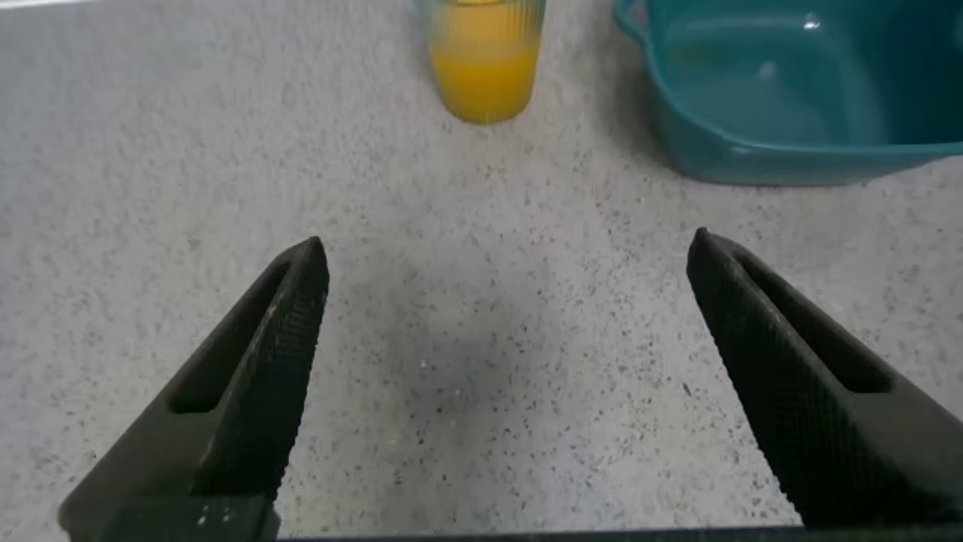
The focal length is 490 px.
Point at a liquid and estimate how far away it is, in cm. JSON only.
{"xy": [483, 45], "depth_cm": 29.4}
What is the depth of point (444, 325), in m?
0.305
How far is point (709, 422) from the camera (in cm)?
27.2
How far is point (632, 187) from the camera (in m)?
0.337
